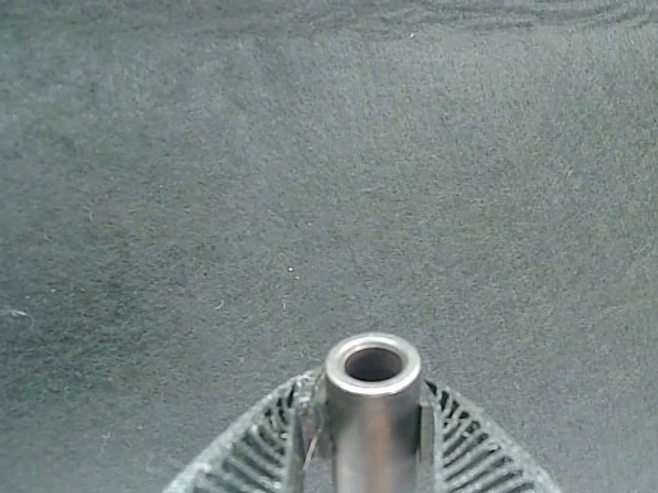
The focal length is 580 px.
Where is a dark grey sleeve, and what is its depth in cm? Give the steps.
Location: (372, 429)
Edges: (325, 425), (420, 425)
Apparent size = 420 − 325 = 95 px
True size ≈ 2.0 cm
Distance from the camera = focal length × true size / apparent size = 580 × 2.0 / 95 = 12.2 cm
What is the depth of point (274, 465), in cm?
9.9
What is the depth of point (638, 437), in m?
0.273
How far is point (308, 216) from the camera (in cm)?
24.0
